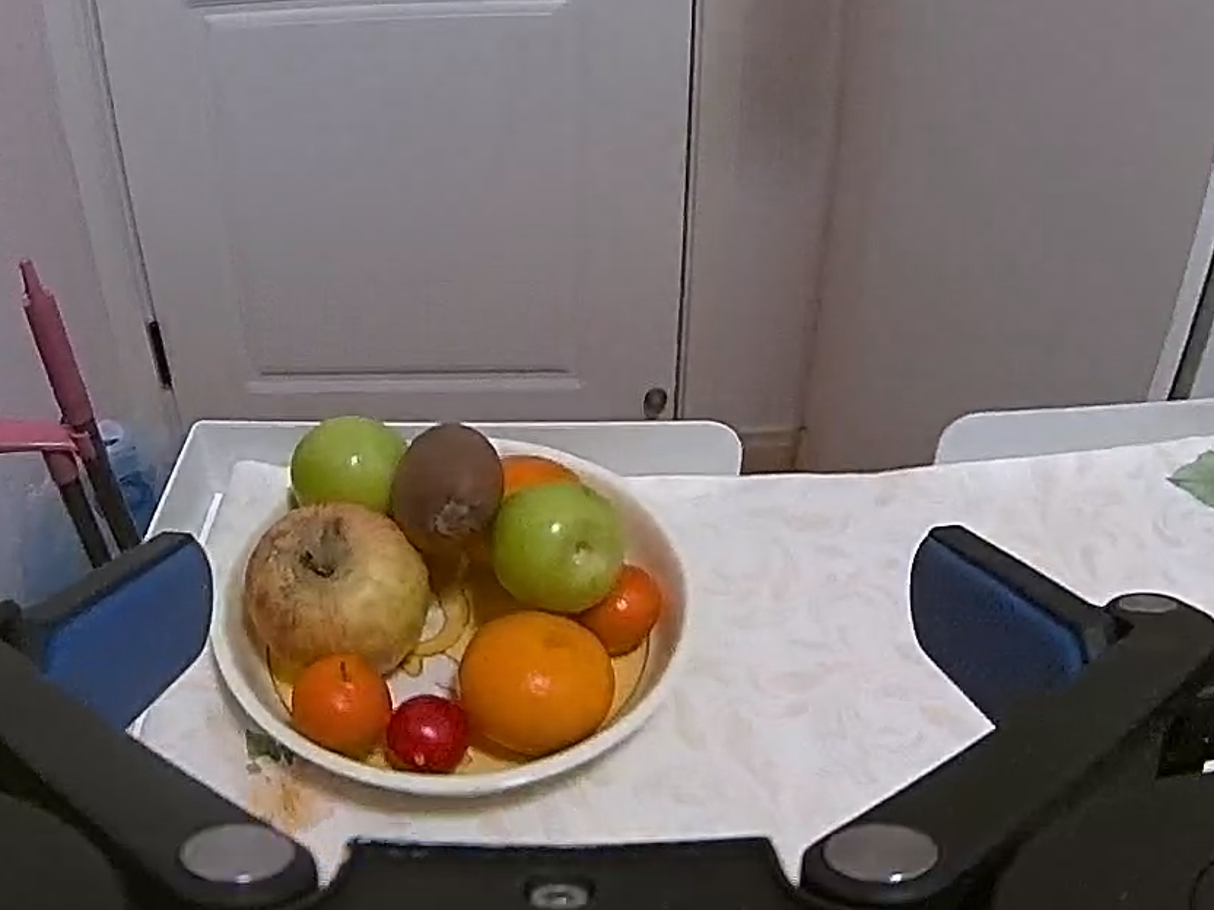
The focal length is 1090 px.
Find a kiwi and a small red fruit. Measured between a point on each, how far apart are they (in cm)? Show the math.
Kiwi: pixel (448, 477), depth: about 41.5 cm
Small red fruit: pixel (425, 726), depth: about 36.9 cm
Gap in the image plane: about 8.5 cm
Depth gap = 41.5 - 36.9 = 4.6 cm
Total distance = sqrt(gap in the image plane^2 + depth gap^2) = sqrt(8.5^2 + 4.6^2) = 9.7 cm
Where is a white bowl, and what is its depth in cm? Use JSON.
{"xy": [247, 674], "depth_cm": 39.1}
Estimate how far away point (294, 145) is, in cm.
136.1
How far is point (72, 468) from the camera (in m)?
0.649
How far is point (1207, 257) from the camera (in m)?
0.563
